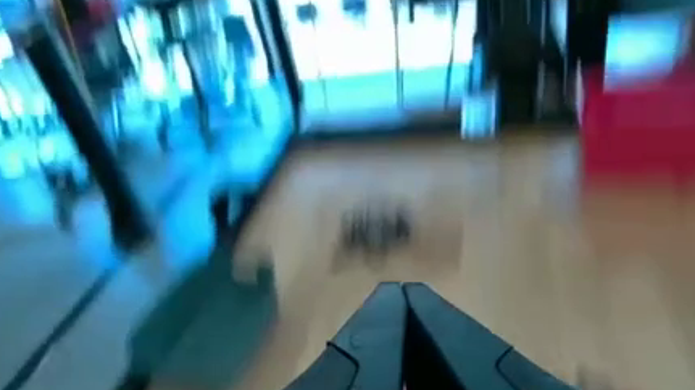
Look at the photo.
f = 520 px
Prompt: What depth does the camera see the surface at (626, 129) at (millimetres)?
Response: 583 mm

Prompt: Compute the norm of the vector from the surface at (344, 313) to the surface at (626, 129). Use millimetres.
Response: 372 mm

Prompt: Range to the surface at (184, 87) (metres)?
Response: 3.277 m

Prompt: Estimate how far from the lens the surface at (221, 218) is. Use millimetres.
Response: 730 mm

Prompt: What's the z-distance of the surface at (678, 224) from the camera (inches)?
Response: 21.6 in

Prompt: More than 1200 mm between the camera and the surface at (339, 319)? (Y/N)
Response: N

